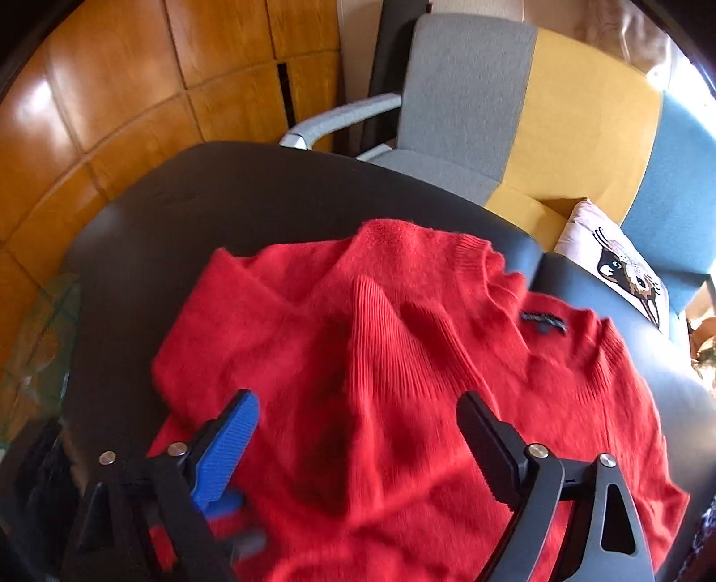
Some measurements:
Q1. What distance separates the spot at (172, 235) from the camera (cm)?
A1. 32.7 cm

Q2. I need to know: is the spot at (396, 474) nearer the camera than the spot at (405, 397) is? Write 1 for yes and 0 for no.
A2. 1

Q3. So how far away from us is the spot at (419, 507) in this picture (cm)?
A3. 12.7 cm

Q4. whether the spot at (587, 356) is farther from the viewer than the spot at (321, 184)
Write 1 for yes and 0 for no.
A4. 0

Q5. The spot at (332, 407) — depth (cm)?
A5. 15.5 cm

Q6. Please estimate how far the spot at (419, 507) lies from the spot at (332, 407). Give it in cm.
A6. 8.2 cm

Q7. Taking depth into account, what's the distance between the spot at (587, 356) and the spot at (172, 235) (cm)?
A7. 51.3 cm

